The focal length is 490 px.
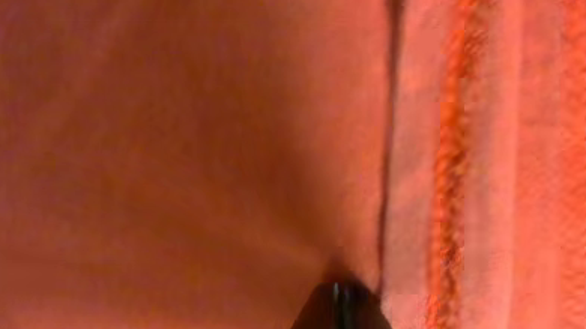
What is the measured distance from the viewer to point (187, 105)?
95 mm

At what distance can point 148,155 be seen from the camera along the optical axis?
0.322ft

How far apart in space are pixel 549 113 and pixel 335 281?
52mm

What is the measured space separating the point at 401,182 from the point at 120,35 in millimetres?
60

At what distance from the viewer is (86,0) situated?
0.093 meters

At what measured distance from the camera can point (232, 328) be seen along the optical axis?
0.103 m

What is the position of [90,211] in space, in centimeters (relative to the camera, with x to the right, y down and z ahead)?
(-4.0, 0.9, 10.2)

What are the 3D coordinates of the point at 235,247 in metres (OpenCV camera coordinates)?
(-0.011, 0.016, 0.100)

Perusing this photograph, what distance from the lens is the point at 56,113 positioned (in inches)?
3.87

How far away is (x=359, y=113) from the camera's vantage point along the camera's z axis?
0.297 feet

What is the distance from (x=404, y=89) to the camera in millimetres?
88

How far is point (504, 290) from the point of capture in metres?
0.094

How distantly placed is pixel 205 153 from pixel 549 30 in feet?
0.224

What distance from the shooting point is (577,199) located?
8.9 cm

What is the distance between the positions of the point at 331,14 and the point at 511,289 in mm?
64

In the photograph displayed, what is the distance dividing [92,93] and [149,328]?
49mm

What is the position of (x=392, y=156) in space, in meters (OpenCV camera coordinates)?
(0.019, -0.001, 0.091)
